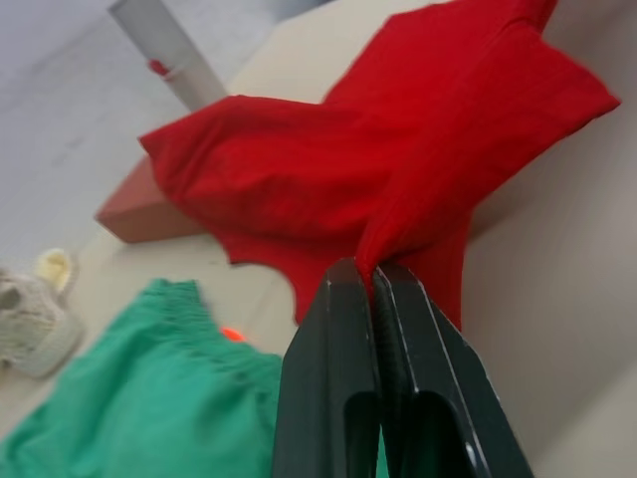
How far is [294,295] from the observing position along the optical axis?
0.248 m

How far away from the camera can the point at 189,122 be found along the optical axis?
0.968 feet

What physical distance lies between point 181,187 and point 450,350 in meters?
0.279

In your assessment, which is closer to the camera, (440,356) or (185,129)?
(440,356)

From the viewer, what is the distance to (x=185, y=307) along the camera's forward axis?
24.9 centimetres

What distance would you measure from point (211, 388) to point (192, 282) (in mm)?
113

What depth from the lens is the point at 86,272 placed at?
46.5 cm

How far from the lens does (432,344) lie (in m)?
0.063

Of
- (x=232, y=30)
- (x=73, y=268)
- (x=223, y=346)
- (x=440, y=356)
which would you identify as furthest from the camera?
(x=232, y=30)

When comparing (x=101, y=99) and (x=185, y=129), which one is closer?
(x=185, y=129)

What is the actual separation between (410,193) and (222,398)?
137mm

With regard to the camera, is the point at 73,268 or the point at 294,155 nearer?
the point at 294,155

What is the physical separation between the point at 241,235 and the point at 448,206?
0.222 m

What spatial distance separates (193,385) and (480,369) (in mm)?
160

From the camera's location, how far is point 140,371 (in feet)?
0.683

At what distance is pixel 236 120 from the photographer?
11.15 inches

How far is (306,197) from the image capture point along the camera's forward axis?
0.756ft

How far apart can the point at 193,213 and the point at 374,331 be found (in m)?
0.270

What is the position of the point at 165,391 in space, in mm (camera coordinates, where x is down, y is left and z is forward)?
(75, 75, 190)

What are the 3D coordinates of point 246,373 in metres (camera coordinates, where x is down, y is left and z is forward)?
(0.069, 0.037, 0.198)

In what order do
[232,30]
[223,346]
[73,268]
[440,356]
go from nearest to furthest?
[440,356]
[223,346]
[73,268]
[232,30]

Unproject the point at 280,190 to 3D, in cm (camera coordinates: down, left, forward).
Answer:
(-2.9, 2.4, 24.3)

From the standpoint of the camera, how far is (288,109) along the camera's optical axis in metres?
0.274
